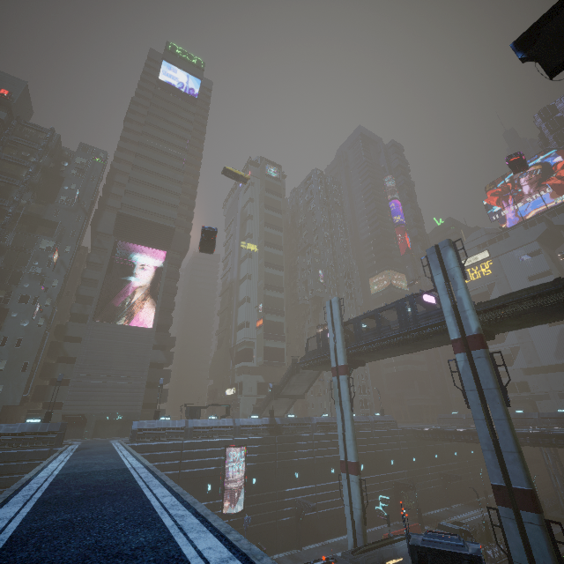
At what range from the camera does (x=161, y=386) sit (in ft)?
116

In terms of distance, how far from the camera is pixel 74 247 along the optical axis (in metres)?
45.2

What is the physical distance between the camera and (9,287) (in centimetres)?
3916

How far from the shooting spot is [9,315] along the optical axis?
38.0m

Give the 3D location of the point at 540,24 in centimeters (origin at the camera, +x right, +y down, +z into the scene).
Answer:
(928, -925, 1012)

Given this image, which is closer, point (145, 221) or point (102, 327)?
point (102, 327)

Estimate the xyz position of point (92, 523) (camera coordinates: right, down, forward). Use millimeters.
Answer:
(-4201, 5351, 6238)

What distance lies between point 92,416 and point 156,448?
1347cm

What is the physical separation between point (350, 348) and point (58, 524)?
28360 mm

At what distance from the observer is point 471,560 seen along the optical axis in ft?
35.2

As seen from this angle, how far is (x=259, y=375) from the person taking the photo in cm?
6019

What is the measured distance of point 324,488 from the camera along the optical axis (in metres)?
38.0

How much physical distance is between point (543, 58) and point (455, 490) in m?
64.0

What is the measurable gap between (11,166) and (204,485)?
55510mm

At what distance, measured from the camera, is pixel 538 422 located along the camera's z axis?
46.7m

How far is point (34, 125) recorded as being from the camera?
4781cm

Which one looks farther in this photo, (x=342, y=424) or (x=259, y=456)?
(x=259, y=456)

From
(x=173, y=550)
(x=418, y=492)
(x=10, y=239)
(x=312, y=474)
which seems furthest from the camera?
(x=418, y=492)

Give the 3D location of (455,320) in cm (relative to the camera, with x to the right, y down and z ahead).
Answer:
(1314, 291, 2141)

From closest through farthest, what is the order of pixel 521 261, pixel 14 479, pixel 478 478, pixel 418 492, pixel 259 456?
pixel 14 479 → pixel 259 456 → pixel 418 492 → pixel 478 478 → pixel 521 261

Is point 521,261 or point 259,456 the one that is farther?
point 521,261

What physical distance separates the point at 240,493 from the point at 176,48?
3445 inches

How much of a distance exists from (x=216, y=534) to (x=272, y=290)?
61667 mm
